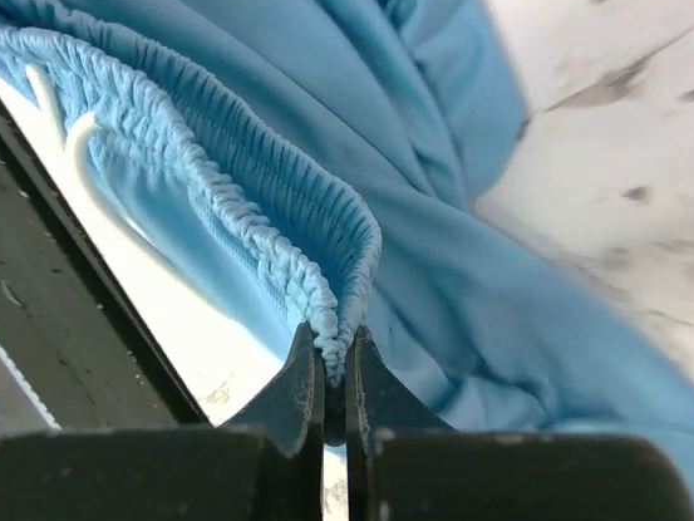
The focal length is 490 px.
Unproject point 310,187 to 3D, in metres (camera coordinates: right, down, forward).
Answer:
(-0.013, -0.026, 0.178)

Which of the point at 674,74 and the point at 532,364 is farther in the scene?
the point at 532,364

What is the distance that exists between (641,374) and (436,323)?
0.104 metres

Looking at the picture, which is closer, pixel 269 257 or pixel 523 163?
pixel 269 257

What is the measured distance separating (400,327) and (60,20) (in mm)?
203

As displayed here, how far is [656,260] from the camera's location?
0.747 feet

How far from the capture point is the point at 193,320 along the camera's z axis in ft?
1.062

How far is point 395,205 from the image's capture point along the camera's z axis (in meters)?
0.243

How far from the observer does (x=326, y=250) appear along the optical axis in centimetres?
17.5

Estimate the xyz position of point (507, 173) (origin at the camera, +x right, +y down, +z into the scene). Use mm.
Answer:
(77, -41, 235)

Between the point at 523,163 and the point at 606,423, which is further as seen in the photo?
the point at 606,423

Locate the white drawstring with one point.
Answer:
[72,155]

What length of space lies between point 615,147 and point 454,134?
71 millimetres

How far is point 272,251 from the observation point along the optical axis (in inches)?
5.81

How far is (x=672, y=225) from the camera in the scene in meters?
0.221

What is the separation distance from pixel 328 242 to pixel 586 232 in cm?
13.4

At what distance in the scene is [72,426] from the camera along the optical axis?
15.50 inches

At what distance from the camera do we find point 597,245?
23.3 centimetres
